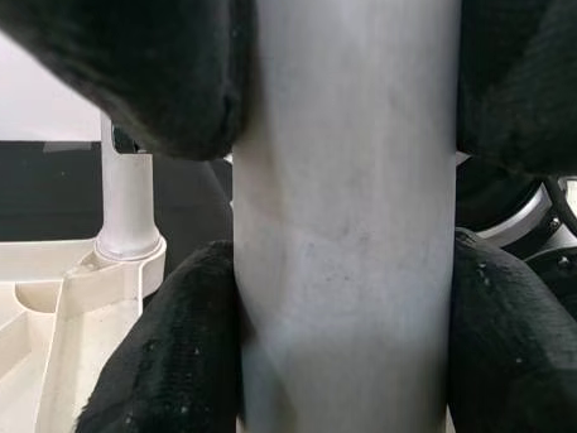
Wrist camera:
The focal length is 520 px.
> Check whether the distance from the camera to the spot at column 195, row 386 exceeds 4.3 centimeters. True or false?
true
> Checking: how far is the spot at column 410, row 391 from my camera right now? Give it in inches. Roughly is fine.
3 inches
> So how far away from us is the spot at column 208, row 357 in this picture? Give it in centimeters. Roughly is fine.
7 centimeters
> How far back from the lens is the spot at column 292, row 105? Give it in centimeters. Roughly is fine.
6 centimeters
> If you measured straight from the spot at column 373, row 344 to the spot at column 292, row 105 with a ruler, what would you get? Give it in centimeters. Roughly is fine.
3 centimeters
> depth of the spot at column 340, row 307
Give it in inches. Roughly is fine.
3 inches
